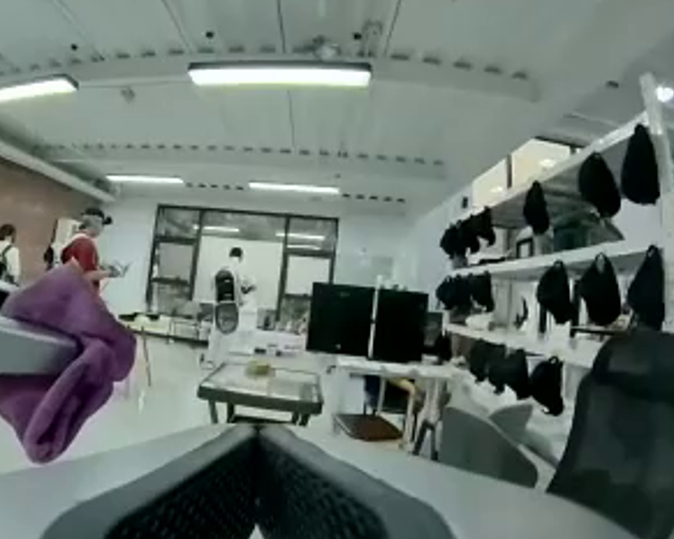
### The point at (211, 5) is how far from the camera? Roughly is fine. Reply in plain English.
Roughly 6 feet.

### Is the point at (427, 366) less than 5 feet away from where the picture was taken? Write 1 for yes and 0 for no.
0

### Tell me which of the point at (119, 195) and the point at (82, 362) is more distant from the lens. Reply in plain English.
The point at (119, 195) is more distant.

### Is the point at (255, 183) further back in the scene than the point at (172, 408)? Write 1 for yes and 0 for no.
1

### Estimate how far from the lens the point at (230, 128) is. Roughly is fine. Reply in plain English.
Depth: 12 feet.

